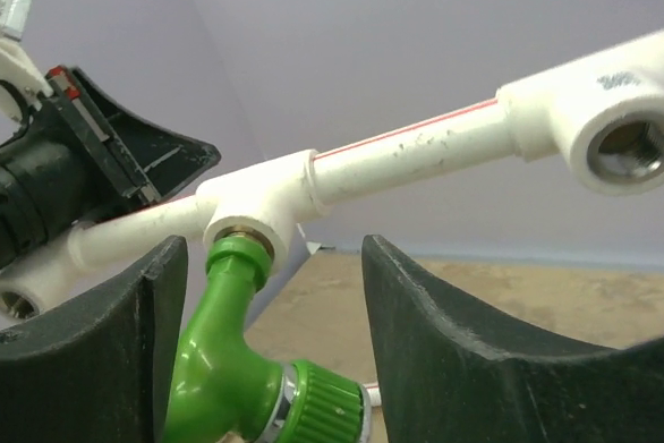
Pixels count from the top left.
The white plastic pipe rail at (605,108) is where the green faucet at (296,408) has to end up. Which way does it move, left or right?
right
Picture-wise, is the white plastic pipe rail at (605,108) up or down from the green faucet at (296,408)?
up
